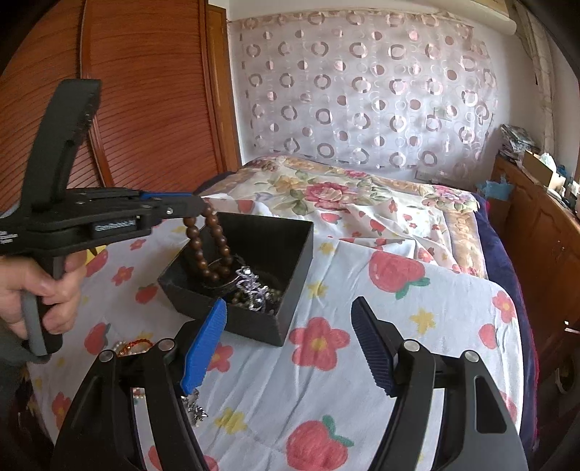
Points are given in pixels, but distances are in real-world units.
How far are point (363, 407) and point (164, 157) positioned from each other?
3.668 feet

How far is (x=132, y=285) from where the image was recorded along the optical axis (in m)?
0.261

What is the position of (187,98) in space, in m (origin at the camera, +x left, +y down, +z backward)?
(0.514, -0.740, -0.871)

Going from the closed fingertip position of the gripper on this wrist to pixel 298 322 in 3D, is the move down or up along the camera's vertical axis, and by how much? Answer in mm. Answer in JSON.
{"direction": "down", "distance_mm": 41}

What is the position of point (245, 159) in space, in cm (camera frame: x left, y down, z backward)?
(46.6, -90.8, -225.4)

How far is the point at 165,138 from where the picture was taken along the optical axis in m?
0.843

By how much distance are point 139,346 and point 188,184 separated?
104.4cm

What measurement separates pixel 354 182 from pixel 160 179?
38.50 inches

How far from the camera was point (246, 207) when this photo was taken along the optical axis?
0.721m

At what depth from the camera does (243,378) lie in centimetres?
16.9

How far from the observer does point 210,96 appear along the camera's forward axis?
989 millimetres

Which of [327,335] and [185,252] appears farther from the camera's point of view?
[185,252]

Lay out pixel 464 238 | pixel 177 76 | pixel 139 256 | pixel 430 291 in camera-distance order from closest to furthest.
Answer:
1. pixel 430 291
2. pixel 139 256
3. pixel 464 238
4. pixel 177 76

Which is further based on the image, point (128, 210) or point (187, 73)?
point (187, 73)

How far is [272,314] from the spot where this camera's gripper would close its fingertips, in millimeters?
34

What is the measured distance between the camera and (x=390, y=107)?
1.414 meters

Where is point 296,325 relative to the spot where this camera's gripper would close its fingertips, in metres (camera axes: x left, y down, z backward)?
(-0.006, 0.043, -0.081)

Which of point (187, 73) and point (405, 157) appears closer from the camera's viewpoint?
point (187, 73)

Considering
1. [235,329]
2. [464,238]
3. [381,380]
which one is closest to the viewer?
[381,380]

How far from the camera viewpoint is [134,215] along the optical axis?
102 millimetres

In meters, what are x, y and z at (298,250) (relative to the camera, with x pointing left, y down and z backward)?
(-0.010, 0.007, -0.256)

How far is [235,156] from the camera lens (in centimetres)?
214.1

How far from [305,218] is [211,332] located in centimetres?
78.5

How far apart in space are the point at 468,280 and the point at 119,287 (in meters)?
0.493

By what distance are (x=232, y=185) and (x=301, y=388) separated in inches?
40.90

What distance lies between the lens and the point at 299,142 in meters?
1.932

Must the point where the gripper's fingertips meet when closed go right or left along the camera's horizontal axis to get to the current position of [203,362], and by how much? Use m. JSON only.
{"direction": "left", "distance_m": 0.035}
